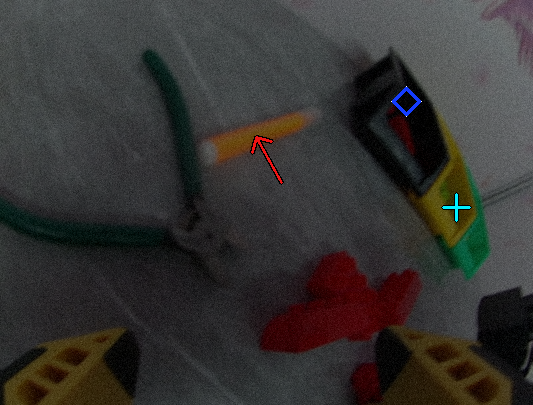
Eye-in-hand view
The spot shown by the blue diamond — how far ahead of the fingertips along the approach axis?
340 mm.
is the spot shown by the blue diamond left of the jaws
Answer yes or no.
No.
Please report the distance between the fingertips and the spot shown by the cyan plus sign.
405 mm.
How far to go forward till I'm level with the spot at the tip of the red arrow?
121 mm.
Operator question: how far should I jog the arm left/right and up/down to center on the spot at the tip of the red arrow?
Left by 3 mm; up by 43 mm.
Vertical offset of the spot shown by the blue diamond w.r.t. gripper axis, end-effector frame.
Up by 65 mm.
